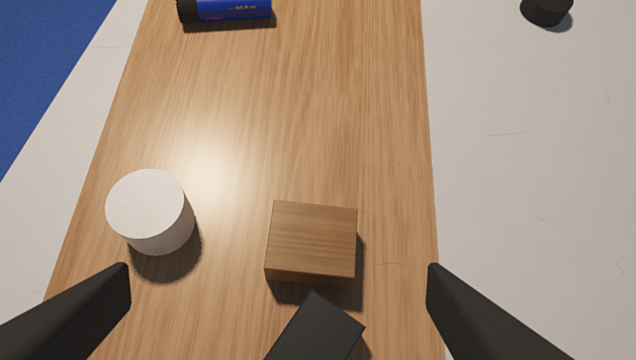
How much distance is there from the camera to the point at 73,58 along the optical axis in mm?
1151

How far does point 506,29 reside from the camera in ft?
1.149

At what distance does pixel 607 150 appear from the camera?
30.2 centimetres

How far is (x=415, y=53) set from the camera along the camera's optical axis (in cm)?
32.9

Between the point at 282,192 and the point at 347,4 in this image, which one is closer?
the point at 282,192

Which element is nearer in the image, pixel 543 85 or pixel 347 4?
pixel 543 85

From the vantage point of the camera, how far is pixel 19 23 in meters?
1.194

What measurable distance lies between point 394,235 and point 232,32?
0.199 meters

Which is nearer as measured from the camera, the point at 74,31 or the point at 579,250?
the point at 579,250

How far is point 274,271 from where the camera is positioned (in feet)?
0.735

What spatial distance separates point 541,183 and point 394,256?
120 millimetres

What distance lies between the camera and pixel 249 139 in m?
0.284

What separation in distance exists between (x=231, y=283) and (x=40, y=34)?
1.281m

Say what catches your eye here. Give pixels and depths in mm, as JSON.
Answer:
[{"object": "block", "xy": [311, 244], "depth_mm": 227}, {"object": "cap", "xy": [545, 11], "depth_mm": 341}, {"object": "cylinder", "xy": [150, 211], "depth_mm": 224}, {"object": "battery", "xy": [222, 10], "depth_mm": 315}]

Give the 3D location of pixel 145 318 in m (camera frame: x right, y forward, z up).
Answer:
(-0.094, 0.229, -0.076)

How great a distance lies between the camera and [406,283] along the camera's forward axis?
0.810 ft

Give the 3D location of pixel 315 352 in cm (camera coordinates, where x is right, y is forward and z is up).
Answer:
(-0.1, 20.6, -8.5)

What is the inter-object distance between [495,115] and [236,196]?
0.196m
